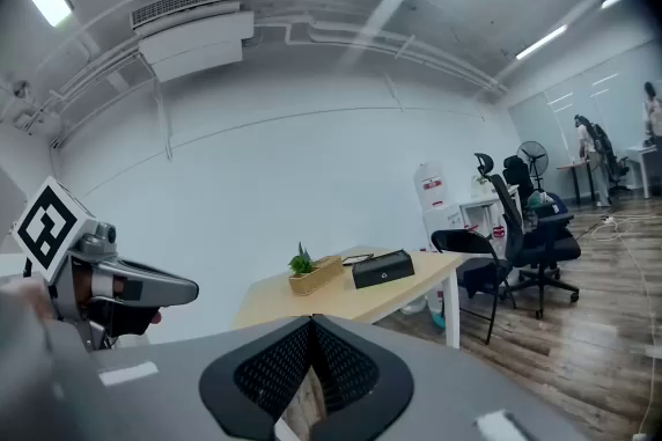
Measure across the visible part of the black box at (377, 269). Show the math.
Real span ≈ 23.8 cm
Edge pixels: (353, 275), (411, 261)
Span in the image = √((411 − 353)² + (275 − 261)²) = 60 px
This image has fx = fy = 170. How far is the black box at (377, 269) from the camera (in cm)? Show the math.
Distance = focal length × real span / span in the image = 170 × 23.8 / 60 = 67.4 cm
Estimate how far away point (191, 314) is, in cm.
124.7
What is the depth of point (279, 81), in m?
1.465
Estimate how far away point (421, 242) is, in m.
1.773
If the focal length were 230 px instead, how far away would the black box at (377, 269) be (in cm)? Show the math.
Distance = focal length × real span / span in the image = 230 × 23.8 / 60 = 91.2 cm
